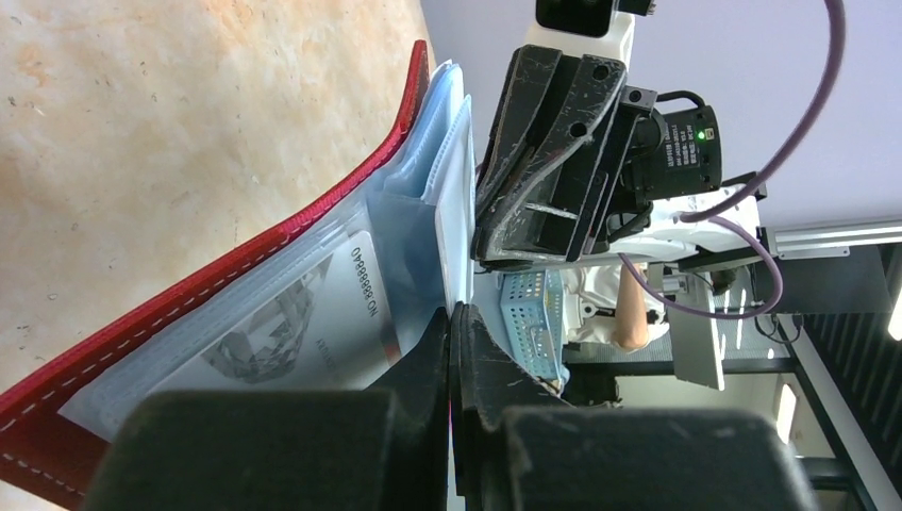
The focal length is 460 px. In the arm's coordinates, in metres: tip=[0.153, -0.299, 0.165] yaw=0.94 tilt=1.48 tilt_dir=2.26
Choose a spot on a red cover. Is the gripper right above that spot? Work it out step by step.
Red cover: at (51, 452)
Where the gripper would land: (123, 350)
Gap right in the image ≈ -0.072 m
Gap up in the image ≈ -0.042 m
Image right, in the arm's axes = (cos(yaw), sin(yaw)) = (cos(0.94), sin(0.94)) = (0.590, 0.808)
Image up, in the arm's axes = (-sin(yaw), cos(yaw)) = (-0.808, 0.590)
Move = gap right · image right + gap up · image up = -0.072 · (0.590, 0.808) + (-0.042) · (-0.808, 0.590) = (-0.009, -0.083) m
New position = tip + move = (0.153, -0.299) + (-0.009, -0.083) = (0.144, -0.382) m
Distance to move = √((-0.009)² + (-0.083)²) = 0.083 m
Lined up (within 0.02 m)? 0.083 ≥ 0.02, so no
